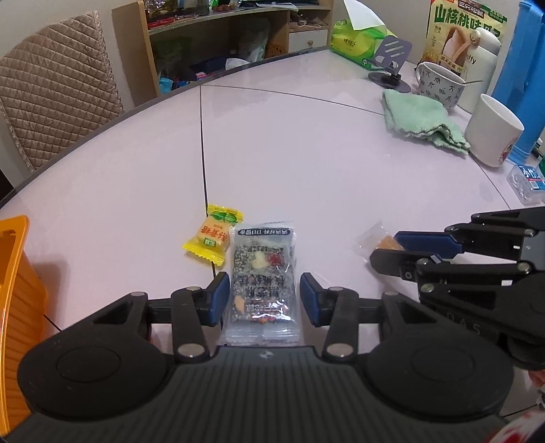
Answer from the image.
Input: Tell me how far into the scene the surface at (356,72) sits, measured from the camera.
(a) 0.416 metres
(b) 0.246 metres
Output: (a)
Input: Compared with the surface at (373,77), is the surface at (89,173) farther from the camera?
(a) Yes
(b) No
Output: (b)
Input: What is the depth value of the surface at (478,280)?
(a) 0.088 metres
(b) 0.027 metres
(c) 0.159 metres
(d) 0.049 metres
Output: (a)
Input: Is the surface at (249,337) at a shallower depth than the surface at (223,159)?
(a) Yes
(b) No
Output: (a)
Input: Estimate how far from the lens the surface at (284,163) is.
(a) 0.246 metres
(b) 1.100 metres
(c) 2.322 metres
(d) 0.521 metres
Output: (a)
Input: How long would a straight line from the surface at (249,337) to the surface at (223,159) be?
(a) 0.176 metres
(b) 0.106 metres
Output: (a)
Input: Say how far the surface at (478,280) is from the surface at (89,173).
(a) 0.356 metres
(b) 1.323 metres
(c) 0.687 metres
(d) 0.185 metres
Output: (a)
